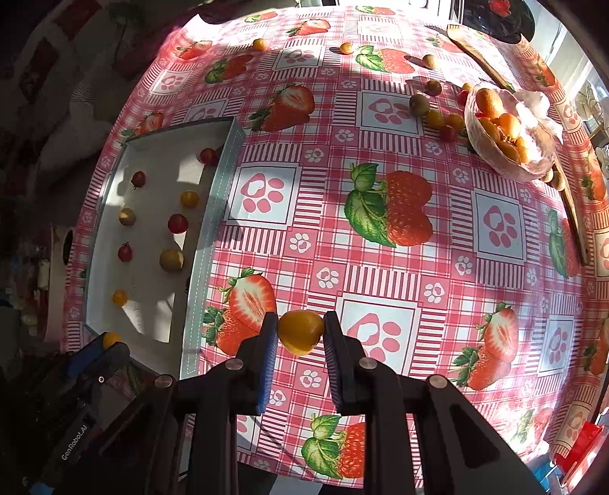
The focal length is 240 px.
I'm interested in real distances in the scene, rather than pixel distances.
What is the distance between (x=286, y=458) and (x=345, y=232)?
0.803 ft

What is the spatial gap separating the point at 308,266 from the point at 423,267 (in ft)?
0.351

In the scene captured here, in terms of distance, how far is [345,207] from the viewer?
220mm

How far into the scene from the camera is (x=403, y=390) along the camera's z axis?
0.203ft

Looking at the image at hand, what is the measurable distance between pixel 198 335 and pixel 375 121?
30.0 centimetres

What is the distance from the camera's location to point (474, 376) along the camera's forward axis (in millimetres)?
161

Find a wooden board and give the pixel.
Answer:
[574, 213]

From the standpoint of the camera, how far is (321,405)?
186mm

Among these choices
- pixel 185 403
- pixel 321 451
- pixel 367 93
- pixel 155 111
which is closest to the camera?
pixel 185 403

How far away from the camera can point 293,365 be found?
200 mm

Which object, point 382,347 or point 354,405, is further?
point 382,347

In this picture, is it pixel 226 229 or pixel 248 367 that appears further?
pixel 226 229

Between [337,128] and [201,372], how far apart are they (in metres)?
0.309

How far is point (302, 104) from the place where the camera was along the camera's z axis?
257mm

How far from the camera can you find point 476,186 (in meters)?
0.198

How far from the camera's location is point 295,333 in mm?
111

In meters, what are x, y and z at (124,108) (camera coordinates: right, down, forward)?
(-0.307, -0.247, 0.266)

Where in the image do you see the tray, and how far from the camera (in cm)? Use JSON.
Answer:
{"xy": [213, 213], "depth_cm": 22.2}

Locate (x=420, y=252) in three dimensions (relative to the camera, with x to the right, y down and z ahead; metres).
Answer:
(0.106, 0.004, 0.199)
